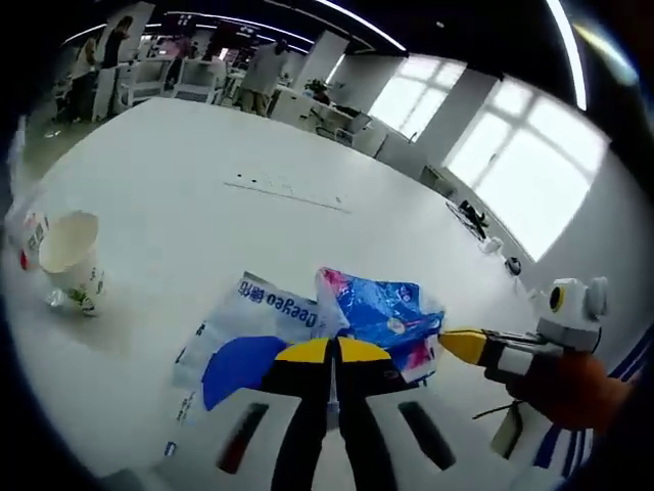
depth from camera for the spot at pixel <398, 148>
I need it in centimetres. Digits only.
167
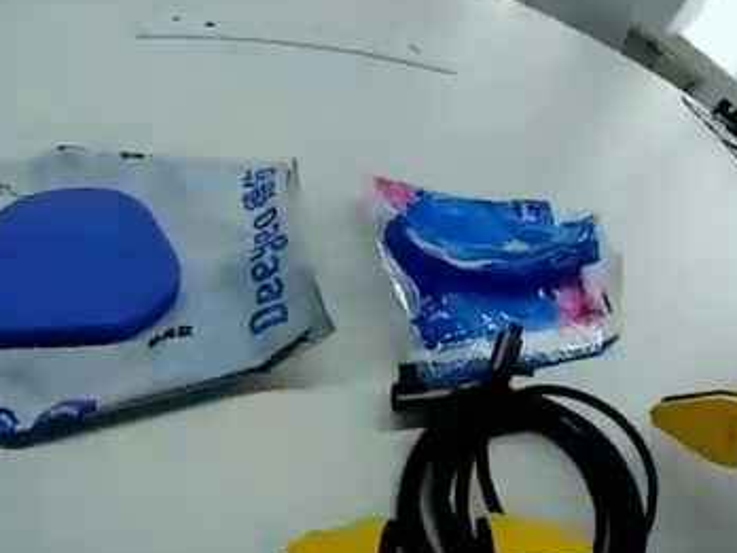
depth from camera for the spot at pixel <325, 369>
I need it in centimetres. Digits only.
17
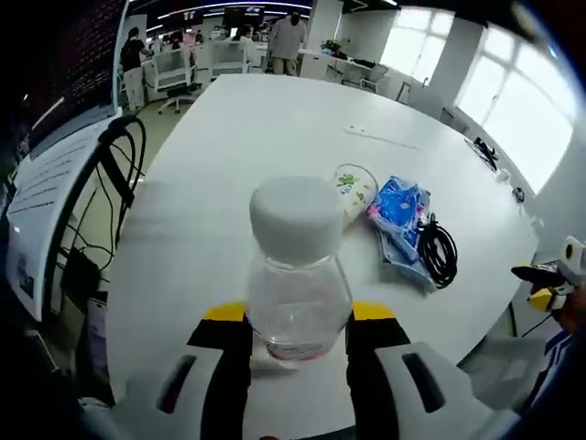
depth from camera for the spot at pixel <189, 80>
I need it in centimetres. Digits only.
166
